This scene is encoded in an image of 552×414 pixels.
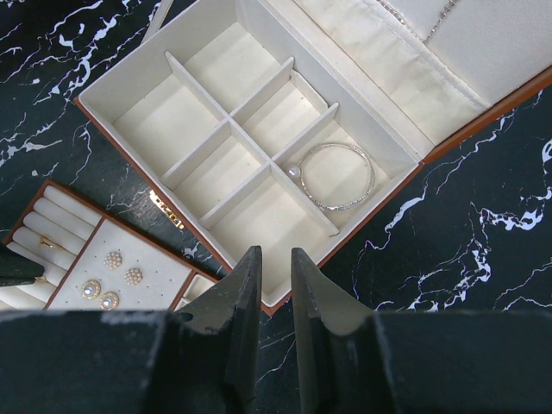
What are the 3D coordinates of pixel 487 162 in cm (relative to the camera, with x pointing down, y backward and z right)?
(-4.8, -33.7, 21.0)

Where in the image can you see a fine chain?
[447,9]

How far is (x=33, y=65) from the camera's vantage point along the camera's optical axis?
32.5cm

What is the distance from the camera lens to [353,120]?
29.9 cm

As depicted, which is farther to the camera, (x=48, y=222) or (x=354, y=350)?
(x=48, y=222)

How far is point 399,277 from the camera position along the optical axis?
0.32 meters

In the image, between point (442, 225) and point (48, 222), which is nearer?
point (48, 222)

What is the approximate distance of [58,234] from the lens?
289 mm

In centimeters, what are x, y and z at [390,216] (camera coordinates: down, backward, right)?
(0.5, -32.6, 10.7)

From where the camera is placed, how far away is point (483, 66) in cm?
21.1

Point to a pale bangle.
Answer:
(336, 177)

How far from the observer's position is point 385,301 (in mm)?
316

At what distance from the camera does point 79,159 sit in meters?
0.32

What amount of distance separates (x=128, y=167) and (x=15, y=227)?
0.11 meters

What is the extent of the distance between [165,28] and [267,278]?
0.23 m

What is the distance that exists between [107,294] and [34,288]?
6.2 centimetres

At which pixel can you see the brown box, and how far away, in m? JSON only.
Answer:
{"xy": [130, 65], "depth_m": 0.275}

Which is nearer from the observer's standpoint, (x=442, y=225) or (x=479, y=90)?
(x=479, y=90)

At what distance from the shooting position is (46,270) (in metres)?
0.28

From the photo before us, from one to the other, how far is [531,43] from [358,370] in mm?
228
